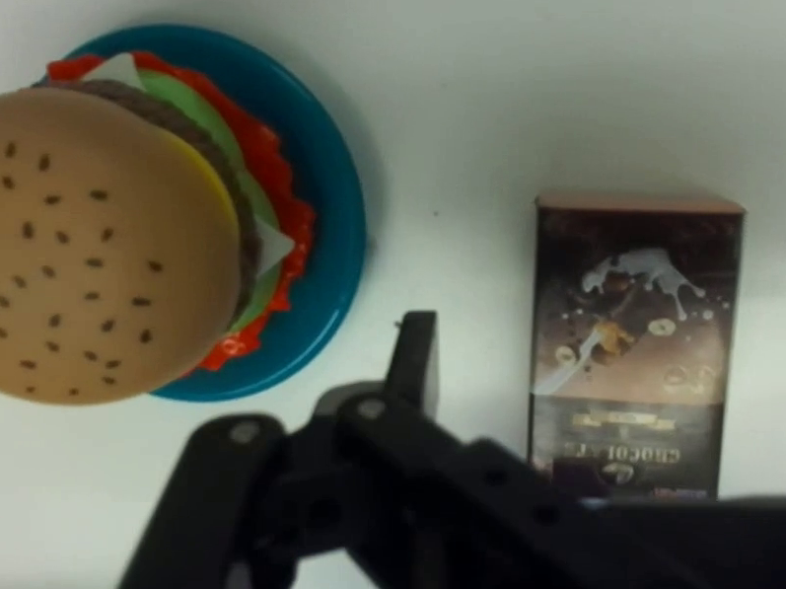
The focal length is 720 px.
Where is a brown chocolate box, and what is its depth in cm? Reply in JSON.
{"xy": [638, 255], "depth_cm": 17.1}
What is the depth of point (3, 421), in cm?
21.4
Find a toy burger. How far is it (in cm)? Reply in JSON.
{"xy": [99, 228], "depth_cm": 13.0}
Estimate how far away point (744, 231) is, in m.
0.19
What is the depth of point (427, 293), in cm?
19.7
